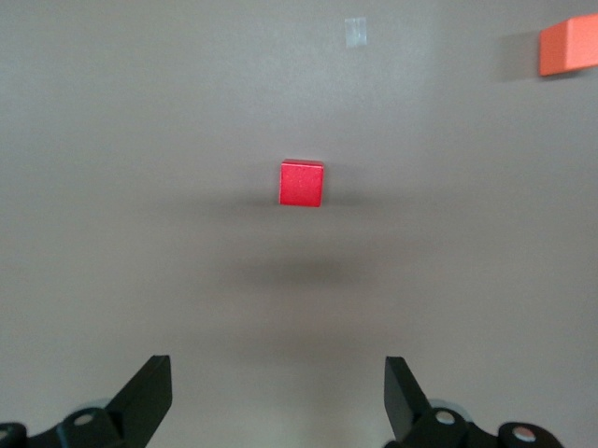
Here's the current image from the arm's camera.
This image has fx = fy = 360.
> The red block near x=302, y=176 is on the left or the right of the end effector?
right
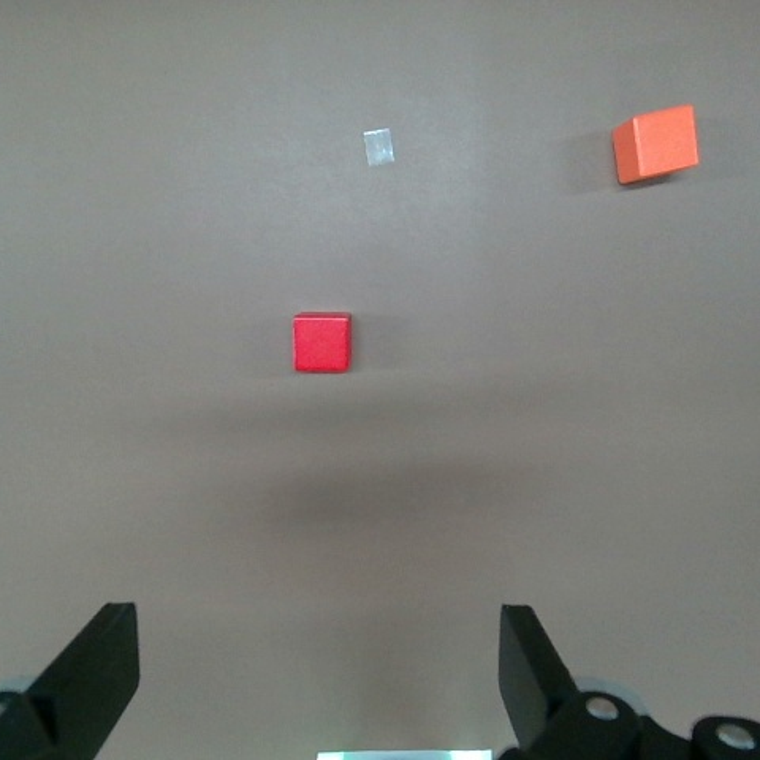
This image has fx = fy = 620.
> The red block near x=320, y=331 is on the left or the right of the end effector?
left
